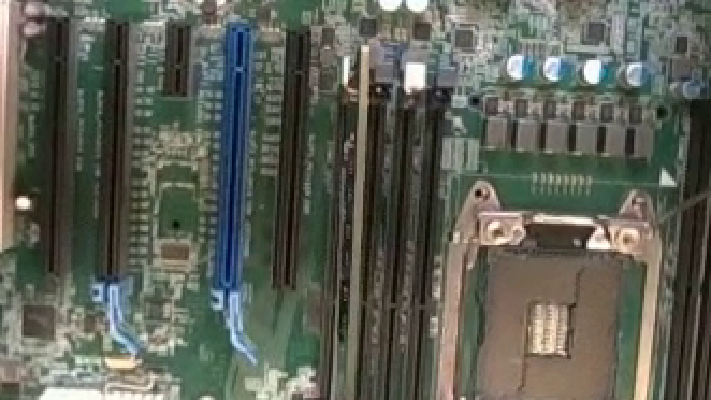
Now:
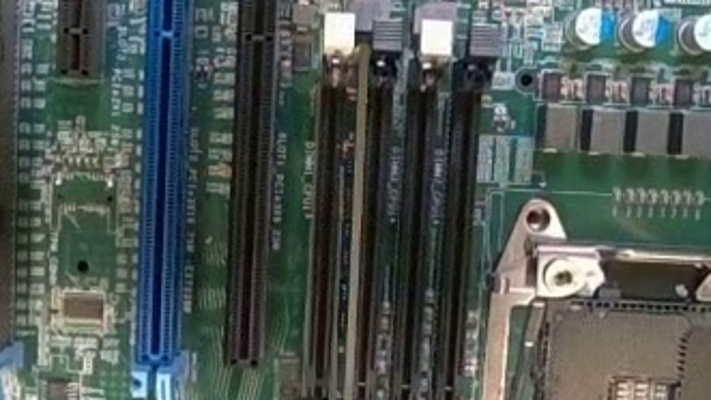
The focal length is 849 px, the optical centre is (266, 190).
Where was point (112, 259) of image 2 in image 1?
[196, 219]
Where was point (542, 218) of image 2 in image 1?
[484, 193]
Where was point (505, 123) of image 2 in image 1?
[460, 130]
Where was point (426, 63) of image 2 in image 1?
[408, 90]
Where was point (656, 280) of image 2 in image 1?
[560, 235]
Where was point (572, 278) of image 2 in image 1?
[504, 233]
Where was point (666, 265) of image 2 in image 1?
[567, 225]
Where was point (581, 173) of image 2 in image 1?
[510, 163]
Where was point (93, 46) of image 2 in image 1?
[187, 75]
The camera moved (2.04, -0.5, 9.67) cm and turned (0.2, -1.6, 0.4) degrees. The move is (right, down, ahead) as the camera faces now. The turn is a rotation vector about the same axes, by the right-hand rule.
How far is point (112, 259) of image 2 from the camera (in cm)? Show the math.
Match in image 1: (196, 219)
Lens distortion: small
Corrected for the turn = (196, 219) rotated by (-0.2, 1.6, -0.4) degrees = (220, 222)
Shift in x = 220 - 112 = 108 px
Pixels from centre = 220 - 266 = -46 px
Depth = (focal length * move right - pixels from centre * move ahead) / shift = (849 * 2.04 - (-46) * 9.67) / 108 = (1731.96 - (-444.82)) / 108 = 2176.78 / 108 = 20.2 cm
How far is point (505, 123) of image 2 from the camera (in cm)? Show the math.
Match in image 1: (460, 130)
Lens distortion: small
Corrected for the turn = (460, 130) rotated by (-0.2, 1.6, -0.4) degrees = (485, 131)
Shift in x = 485 - 505 = -20 px
Pixels from centre = 485 - 266 = 219 px
Depth = (focal length * move right - pixels from centre * move ahead) / shift = (849 * 2.04 - 219 * 9.67) / (-20) = (1731.96 - 2117.73) / (-20) = -385.77 / (-20) = 19.3 cm
